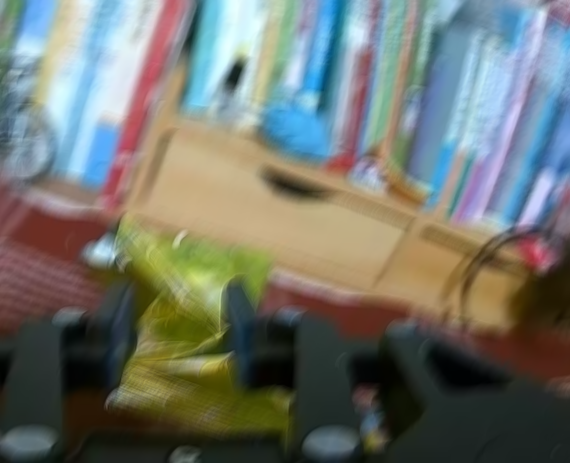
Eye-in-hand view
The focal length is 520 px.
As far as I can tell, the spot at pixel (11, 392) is 6.7 centimeters from the camera.
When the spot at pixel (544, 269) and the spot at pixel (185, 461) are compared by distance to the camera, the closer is the spot at pixel (185, 461).
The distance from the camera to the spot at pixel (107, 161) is 39.7 centimeters.
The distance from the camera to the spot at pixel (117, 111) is 38.5 centimeters.
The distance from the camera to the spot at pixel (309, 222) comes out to 44.2 centimeters.
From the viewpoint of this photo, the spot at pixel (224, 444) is 6.5 centimeters away.
